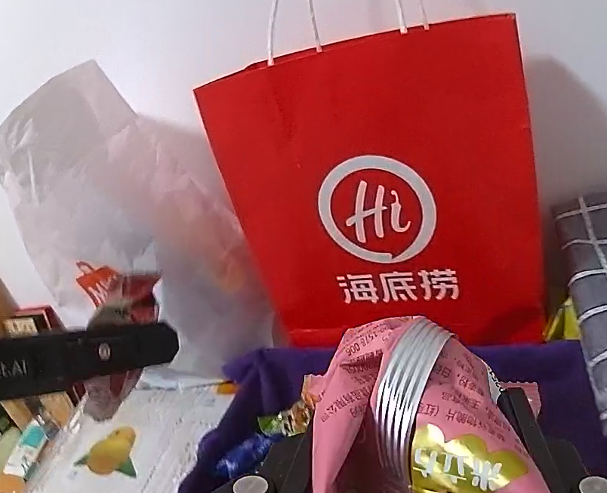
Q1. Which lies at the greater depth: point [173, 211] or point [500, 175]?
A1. Point [173, 211]

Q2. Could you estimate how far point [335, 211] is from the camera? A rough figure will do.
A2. About 33 cm

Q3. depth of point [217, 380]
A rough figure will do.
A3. About 45 cm

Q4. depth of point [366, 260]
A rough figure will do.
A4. About 35 cm

